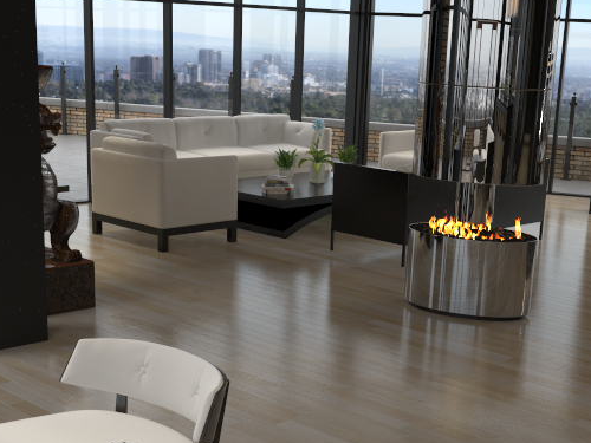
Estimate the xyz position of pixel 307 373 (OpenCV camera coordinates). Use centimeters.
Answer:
(7, 82, 558)

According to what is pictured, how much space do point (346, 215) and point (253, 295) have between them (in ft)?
5.73

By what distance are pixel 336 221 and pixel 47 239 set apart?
2.45 meters

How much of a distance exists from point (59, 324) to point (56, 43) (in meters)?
4.80

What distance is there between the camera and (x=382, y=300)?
23.8ft

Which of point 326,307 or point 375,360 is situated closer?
point 375,360

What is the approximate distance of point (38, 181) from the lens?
5867 millimetres

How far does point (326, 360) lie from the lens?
5824 mm

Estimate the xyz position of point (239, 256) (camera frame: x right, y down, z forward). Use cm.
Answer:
(-45, 29, 852)

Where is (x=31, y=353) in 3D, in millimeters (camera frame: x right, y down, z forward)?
(-1464, 735, 5780)

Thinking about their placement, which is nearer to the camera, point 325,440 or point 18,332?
point 325,440

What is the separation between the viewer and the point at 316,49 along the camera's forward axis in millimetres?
13006

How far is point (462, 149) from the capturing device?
6.67 meters

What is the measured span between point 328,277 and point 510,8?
8.11 ft

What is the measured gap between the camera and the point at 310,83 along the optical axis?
13018 mm

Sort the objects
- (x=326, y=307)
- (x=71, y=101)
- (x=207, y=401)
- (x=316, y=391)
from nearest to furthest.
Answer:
(x=207, y=401) → (x=316, y=391) → (x=326, y=307) → (x=71, y=101)

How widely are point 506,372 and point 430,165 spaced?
1661mm

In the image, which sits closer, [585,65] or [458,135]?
[458,135]

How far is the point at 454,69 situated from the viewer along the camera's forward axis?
21.8ft

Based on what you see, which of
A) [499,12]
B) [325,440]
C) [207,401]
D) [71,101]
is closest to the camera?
[207,401]

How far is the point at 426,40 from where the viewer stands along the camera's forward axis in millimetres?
6816

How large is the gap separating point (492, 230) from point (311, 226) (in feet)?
11.1

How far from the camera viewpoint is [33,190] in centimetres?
585
